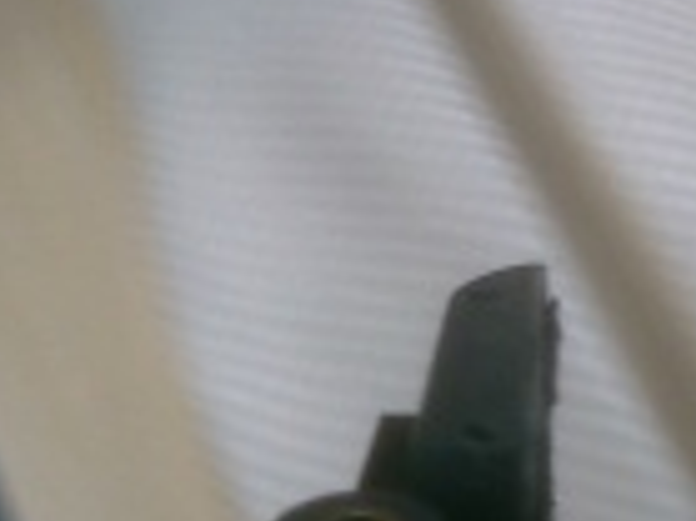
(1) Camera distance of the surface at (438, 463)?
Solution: 0.077 m
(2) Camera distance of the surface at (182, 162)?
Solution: 0.205 m
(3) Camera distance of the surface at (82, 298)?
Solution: 0.199 m
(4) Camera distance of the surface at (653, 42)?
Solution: 0.195 m
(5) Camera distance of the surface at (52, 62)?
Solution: 0.221 m
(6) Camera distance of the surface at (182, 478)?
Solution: 0.181 m
